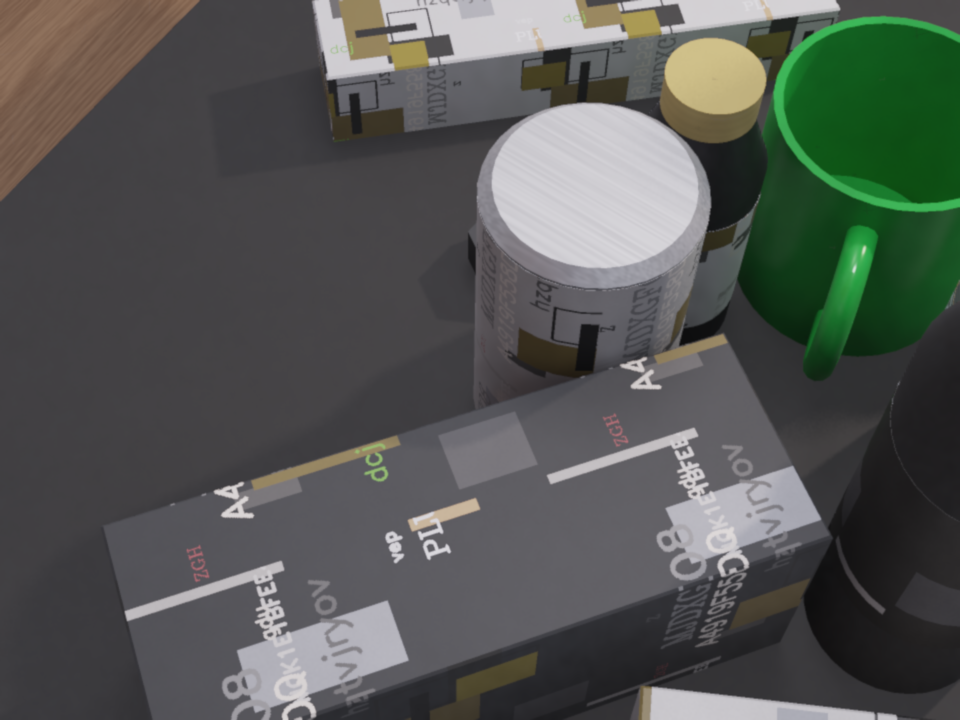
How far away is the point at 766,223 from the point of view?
0.51 m

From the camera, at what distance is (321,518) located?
0.41 metres

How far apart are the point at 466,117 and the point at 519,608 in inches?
9.75

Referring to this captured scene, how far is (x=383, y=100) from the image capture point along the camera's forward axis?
0.57m

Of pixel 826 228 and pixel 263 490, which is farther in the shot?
pixel 826 228

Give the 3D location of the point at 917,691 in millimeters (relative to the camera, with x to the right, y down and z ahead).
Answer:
(137, 104, 468)

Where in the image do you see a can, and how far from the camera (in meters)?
[582, 247], 0.408 meters

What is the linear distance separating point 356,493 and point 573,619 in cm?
6.9

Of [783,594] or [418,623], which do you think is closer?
[418,623]

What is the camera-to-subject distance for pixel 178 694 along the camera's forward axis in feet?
1.26

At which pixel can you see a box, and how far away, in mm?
[482, 559], 404 mm

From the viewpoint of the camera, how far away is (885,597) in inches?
16.70

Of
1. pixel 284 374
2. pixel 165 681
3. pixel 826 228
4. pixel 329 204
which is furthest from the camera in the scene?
pixel 329 204

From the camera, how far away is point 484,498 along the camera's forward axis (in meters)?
0.41

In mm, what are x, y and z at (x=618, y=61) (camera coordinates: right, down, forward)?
(53, -115, 574)

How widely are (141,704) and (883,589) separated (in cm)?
22.7

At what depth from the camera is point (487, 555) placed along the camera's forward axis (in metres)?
0.41

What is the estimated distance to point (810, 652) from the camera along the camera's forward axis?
0.48m

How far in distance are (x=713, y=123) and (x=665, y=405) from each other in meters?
0.09
